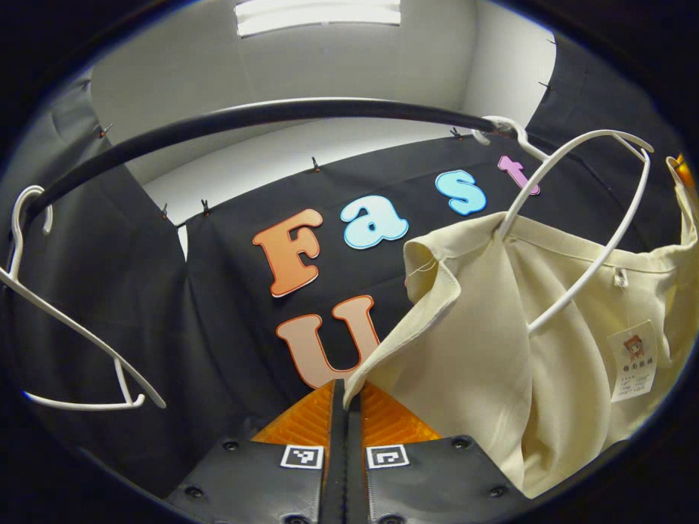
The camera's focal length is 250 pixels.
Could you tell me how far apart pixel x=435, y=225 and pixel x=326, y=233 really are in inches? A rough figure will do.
15 inches
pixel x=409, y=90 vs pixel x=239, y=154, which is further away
Pixel x=409, y=90
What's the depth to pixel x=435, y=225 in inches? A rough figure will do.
32 inches
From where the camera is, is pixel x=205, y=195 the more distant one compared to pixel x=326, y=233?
Yes
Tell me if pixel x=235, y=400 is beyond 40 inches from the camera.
No
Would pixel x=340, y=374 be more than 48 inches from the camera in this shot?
No
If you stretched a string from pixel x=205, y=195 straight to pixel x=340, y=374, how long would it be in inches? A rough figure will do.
53 inches
